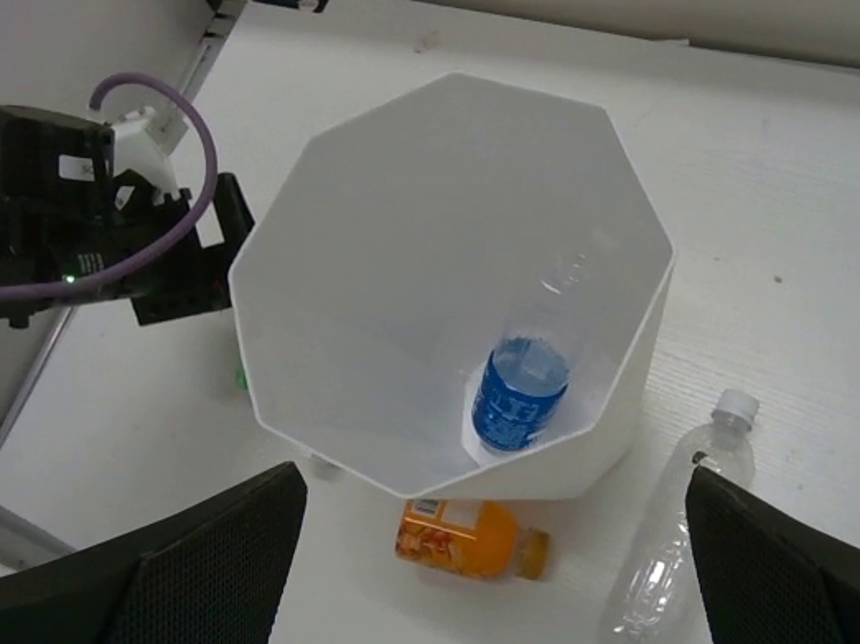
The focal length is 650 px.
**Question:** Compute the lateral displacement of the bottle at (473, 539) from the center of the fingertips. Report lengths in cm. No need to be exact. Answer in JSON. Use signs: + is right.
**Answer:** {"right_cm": -3}

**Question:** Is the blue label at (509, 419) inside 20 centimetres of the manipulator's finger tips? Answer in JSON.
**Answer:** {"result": false}

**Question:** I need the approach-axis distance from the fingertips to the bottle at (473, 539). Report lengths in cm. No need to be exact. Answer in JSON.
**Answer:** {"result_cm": 15}

